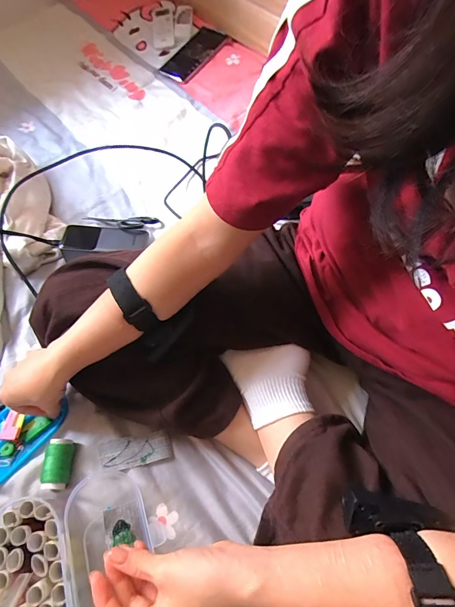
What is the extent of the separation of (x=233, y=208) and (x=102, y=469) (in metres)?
0.323

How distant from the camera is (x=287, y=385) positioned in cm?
38.8

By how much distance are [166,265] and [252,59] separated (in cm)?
65.5

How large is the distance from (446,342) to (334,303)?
11.4 cm

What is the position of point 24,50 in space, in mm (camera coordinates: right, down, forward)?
(-470, -580, 779)

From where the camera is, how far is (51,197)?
599 mm

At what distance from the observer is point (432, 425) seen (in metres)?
0.332

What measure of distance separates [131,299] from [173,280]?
0.143 ft

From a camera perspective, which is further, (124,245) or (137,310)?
(124,245)

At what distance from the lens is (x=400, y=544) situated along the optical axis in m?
0.248

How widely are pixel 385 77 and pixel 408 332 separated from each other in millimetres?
227

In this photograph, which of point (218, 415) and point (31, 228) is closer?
point (218, 415)

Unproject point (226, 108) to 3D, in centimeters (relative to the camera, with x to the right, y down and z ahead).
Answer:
(-0.4, -39.1, 70.5)

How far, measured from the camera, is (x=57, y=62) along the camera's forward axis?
2.788 ft

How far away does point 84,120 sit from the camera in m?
0.720

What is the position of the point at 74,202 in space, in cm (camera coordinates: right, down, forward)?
(-27.4, -17.8, 59.7)

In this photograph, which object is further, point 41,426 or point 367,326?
point 41,426

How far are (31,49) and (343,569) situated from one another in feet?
3.532

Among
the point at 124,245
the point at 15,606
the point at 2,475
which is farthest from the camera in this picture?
the point at 124,245

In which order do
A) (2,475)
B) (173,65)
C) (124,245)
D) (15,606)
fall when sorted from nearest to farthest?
(15,606) → (2,475) → (124,245) → (173,65)

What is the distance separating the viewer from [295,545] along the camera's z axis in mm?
259

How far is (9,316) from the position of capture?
48.3 cm

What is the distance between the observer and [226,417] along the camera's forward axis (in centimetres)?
38.1
